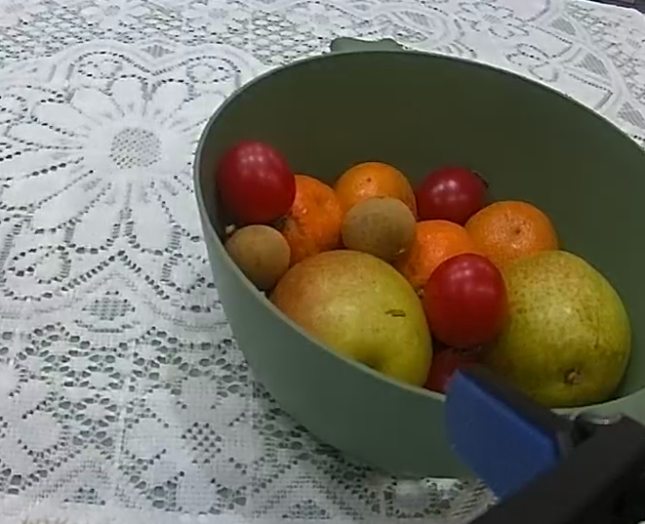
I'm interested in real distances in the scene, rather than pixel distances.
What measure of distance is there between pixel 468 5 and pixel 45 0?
348 mm

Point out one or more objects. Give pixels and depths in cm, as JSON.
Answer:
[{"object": "green bowl", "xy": [596, 123], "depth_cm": 30.9}]

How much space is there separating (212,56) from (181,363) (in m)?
0.250

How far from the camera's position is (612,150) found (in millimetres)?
305

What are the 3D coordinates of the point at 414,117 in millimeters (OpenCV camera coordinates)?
(44, -67, 337)

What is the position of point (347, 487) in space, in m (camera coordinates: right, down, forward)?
(0.011, 0.081, 0.256)

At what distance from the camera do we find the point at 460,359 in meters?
0.262

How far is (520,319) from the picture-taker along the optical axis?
10.02 inches

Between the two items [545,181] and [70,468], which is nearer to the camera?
[70,468]

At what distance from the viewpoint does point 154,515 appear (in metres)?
0.234

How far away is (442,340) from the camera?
0.253 m

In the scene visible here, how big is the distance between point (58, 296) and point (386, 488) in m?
0.157

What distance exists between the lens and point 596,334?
245 millimetres

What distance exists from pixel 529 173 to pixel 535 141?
0.050 feet

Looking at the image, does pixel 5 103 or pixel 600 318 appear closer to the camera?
pixel 600 318

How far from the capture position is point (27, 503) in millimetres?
227

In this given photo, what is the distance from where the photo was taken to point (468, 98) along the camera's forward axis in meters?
0.333

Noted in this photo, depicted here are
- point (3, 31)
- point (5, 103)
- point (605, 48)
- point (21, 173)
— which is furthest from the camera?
point (605, 48)
